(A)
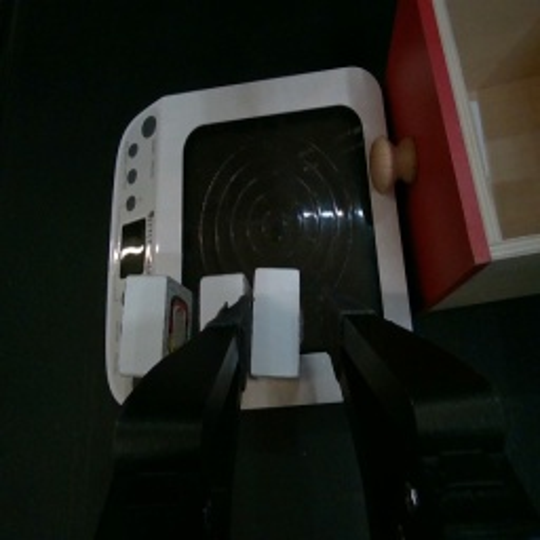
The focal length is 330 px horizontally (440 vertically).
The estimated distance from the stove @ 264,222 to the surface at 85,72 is 17 cm.
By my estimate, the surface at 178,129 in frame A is 22 cm from the camera.
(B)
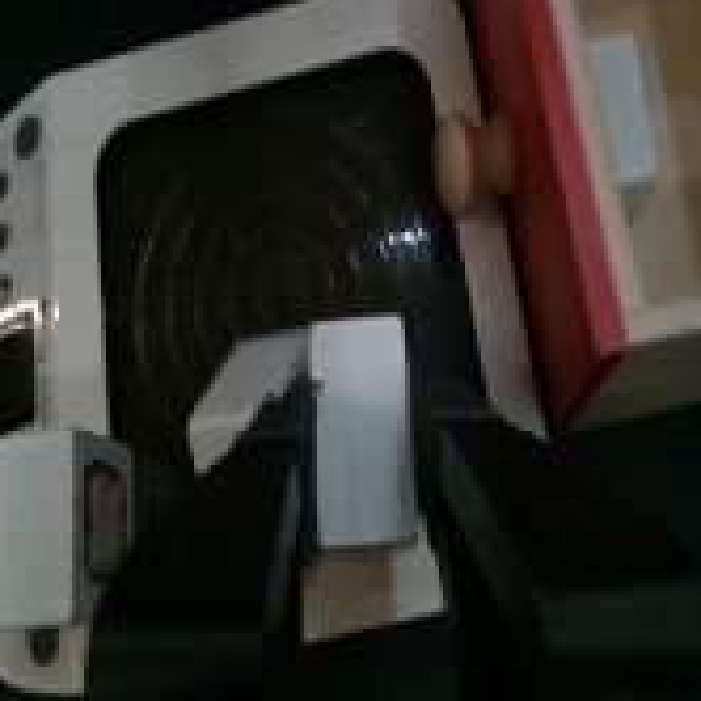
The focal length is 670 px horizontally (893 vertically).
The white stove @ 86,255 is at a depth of 22 cm.
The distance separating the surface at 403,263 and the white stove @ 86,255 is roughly 10 cm.
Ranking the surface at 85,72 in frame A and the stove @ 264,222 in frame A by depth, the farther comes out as the surface at 85,72 in frame A.
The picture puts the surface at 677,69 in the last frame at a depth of 21 cm.
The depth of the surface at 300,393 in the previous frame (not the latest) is 18 cm.
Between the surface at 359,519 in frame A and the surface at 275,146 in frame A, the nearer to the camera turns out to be the surface at 359,519 in frame A.
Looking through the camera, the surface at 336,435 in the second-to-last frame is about 19 cm away.
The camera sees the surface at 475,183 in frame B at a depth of 18 cm.
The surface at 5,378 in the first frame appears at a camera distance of 21 cm.
